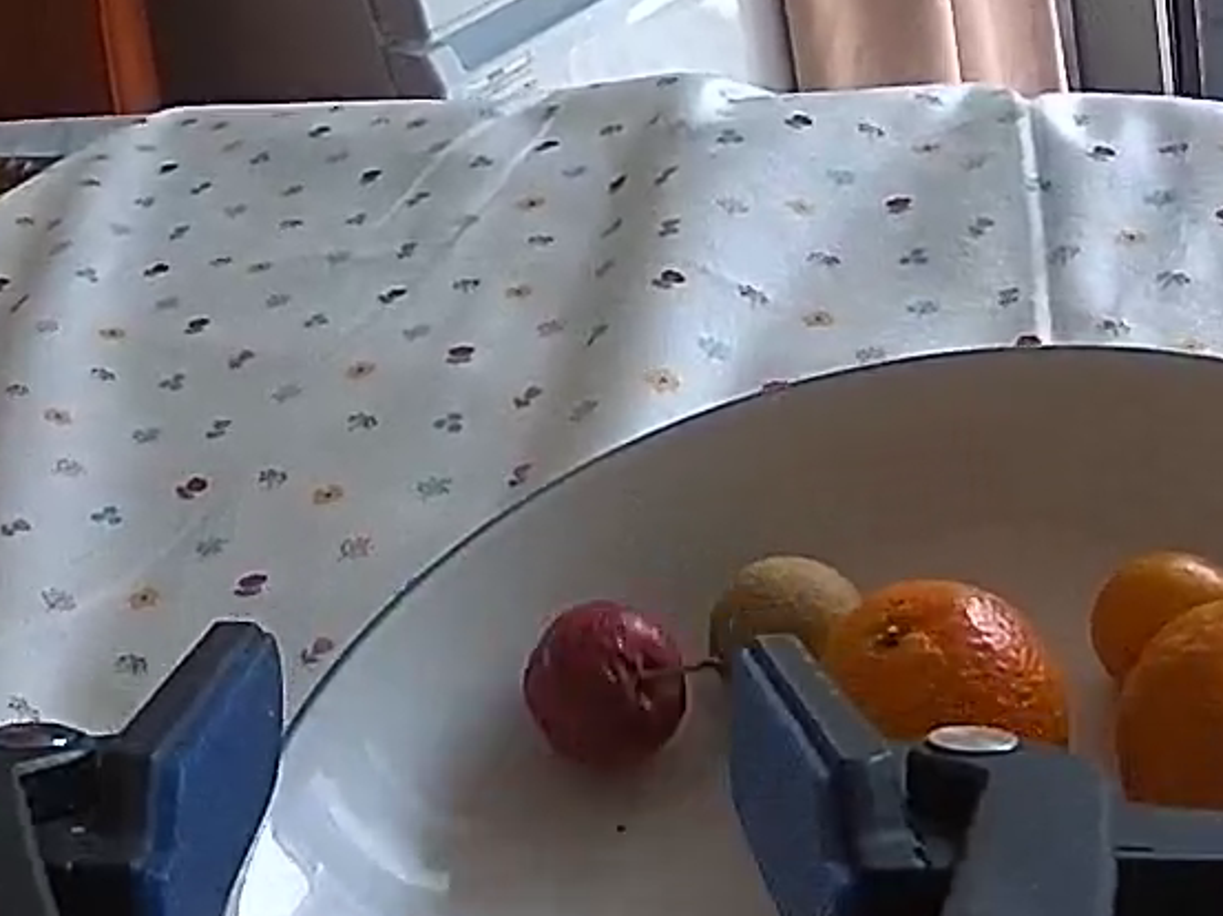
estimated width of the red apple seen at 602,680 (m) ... 0.027
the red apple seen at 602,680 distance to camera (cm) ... 25.6
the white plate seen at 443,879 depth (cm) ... 23.9
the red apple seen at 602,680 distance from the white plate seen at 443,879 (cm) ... 4.1
